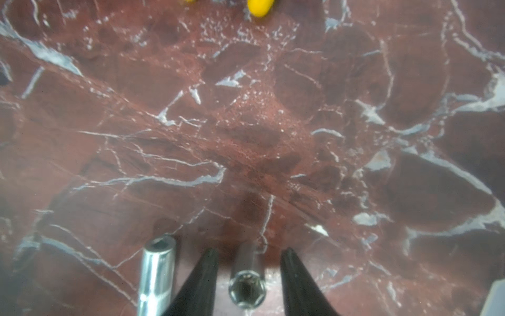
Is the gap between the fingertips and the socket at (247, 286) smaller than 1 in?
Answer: yes
